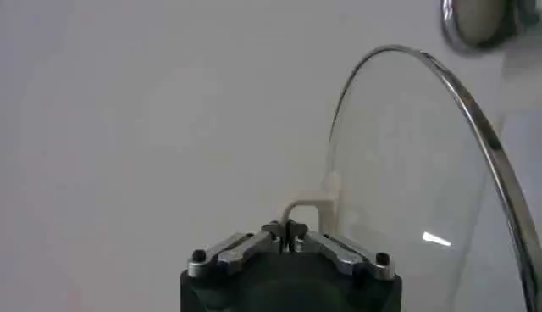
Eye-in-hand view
Input: Depth to the spot at pixel <528, 127>, please.
Output: 17.1 in
Input: Depth to the spot at pixel <122, 101>, please.
Output: 22.9 in
Input: Depth to the spot at pixel <232, 32>, please.
Output: 21.0 in
Input: Depth to the spot at pixel <127, 274>, please.
Output: 25.7 in
Input: Depth to the spot at pixel <68, 244>, please.
Output: 26.1 in
Input: Depth to the spot at pixel <117, 45>, please.
Output: 22.0 in
Input: So how far is the spot at pixel <232, 32> from the spot at pixel <195, 72>?
Output: 4.2 in
Input: From where this photo was taken, how far away is the spot at pixel <195, 72>?
Output: 21.9 in
